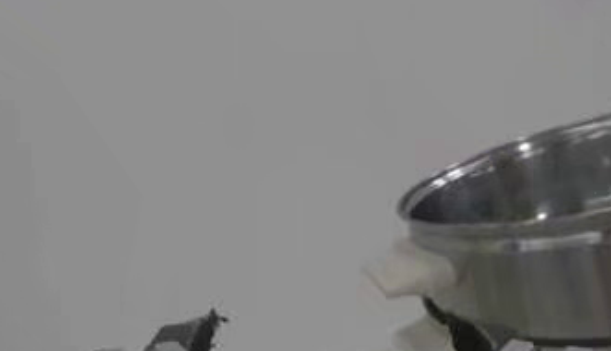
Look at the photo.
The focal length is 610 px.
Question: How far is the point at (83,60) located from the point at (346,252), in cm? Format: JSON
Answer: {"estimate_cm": 35.3}

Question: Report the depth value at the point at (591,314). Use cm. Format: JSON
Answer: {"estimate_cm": 29.9}

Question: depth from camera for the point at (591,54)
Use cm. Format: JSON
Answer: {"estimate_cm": 72.8}

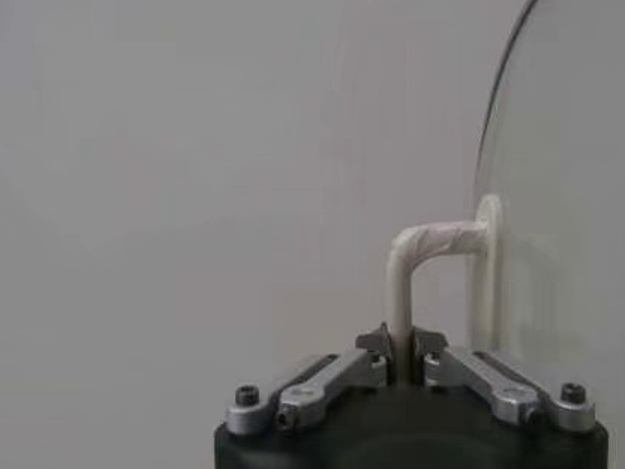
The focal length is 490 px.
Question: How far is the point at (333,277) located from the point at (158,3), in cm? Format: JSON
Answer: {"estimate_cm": 36.3}

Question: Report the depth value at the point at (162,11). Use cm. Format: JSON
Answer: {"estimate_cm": 56.4}

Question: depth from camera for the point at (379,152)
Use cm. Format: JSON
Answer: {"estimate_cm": 51.1}

